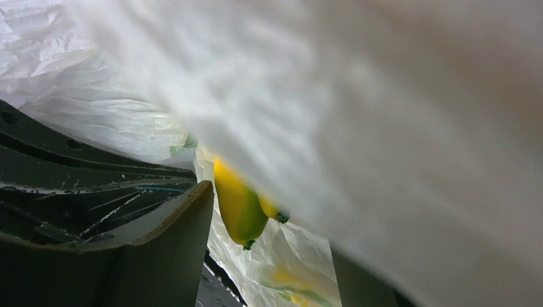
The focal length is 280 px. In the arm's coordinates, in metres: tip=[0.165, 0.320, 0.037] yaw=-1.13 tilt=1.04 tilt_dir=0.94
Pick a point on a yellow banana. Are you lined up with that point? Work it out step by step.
Yellow banana: pixel (244, 217)
Going straight down, the gripper lands at: (268, 186)
Offset right in the picture ≈ 0.006 m (measured in the arm's xy plane; from this camera angle, the point appears left of the landing spot)
Offset up in the picture ≈ -0.011 m
Picture right, in the arm's axes = (cos(yaw), sin(yaw)) = (cos(-1.13), sin(-1.13)) = (0.427, -0.904)
Picture up, in the arm's axes = (-sin(yaw), cos(yaw)) = (0.904, 0.427)
Move = offset right × picture right + offset up × picture up = 0.006 × (0.427, -0.904) + (-0.011) × (0.904, 0.427) = (-0.007, -0.010) m
New position = tip + move = (0.165, 0.320) + (-0.007, -0.010) = (0.158, 0.310) m
Length of the move = √((-0.007)² + (-0.010)²) = 0.012 m
Lined up (within 0.02 m)? 0.012 < 0.02, so yes
